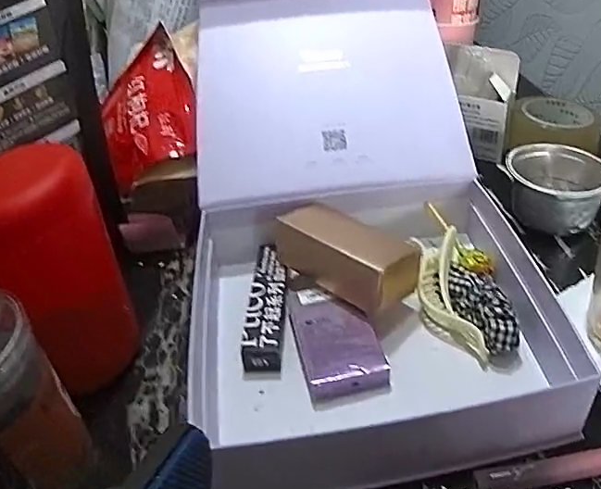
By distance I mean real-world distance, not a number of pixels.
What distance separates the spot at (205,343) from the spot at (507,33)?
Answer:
77.6 cm
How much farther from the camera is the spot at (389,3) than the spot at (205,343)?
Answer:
15.1 cm
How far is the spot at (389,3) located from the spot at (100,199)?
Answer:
31.4 cm
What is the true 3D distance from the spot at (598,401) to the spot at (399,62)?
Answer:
32.3 cm
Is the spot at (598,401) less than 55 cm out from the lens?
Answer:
yes
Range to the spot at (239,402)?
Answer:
34.9 cm
